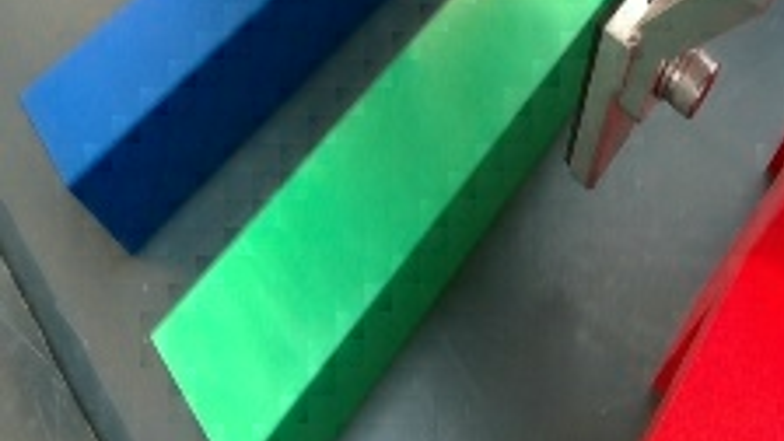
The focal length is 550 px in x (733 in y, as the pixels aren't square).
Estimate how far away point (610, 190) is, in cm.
18.5
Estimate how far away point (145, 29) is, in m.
0.179
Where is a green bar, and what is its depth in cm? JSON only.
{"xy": [281, 341], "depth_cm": 13.3}
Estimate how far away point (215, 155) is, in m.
0.194
